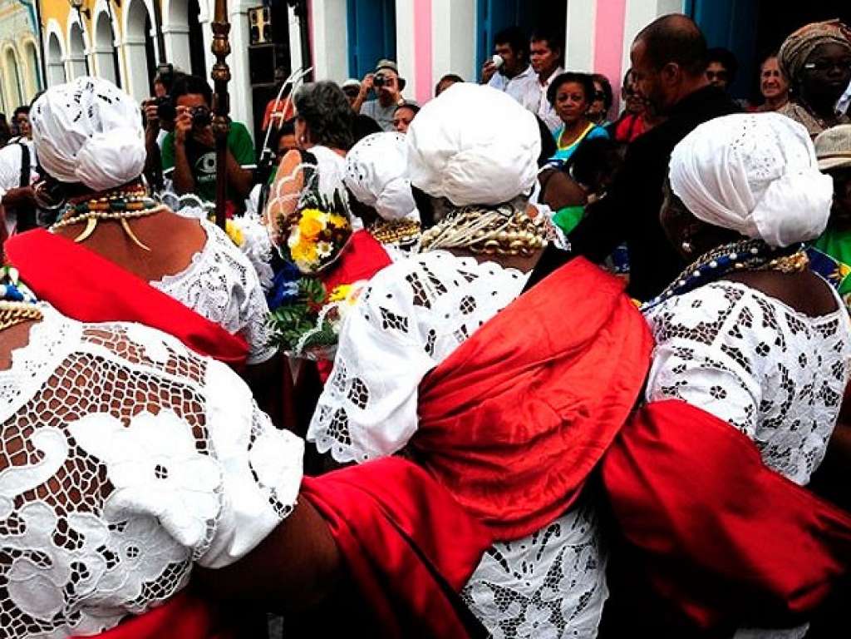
> Find the true width of the white hat at (753, 178).
a. 0.8m
b. 0.5m
c. 0.3m
c. 0.3m
> Seen from the camera, which is farther off, the beaded necklace at (733, 263) or the gold beaded necklace at (110, 210)?
a. the beaded necklace
b. the gold beaded necklace
b. the gold beaded necklace
